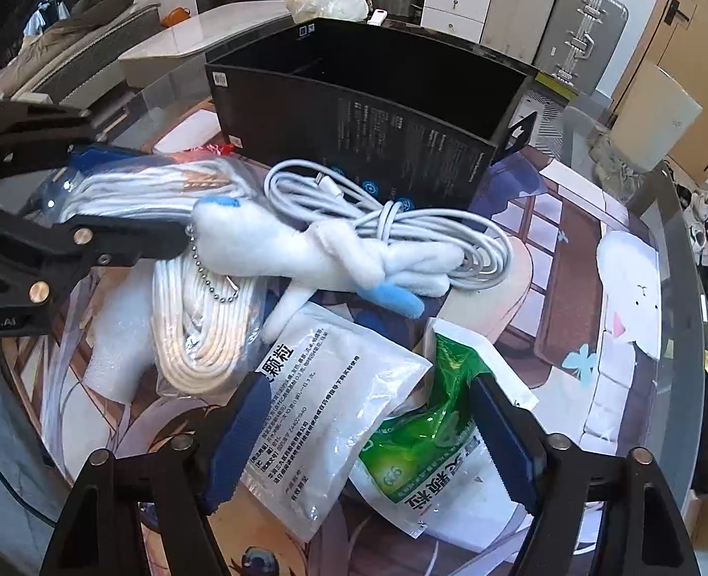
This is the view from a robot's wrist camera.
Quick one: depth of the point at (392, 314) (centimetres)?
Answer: It's roughly 15.3 centimetres from the lens.
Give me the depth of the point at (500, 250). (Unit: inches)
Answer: Maybe 5.3 inches.
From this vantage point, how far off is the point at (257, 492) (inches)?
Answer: Depth: 4.0 inches.
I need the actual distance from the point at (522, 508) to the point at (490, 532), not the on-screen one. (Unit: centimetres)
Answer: It's about 2.0 centimetres.
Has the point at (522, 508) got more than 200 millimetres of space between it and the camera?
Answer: no
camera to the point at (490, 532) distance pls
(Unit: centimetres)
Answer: Maybe 10.3 centimetres.
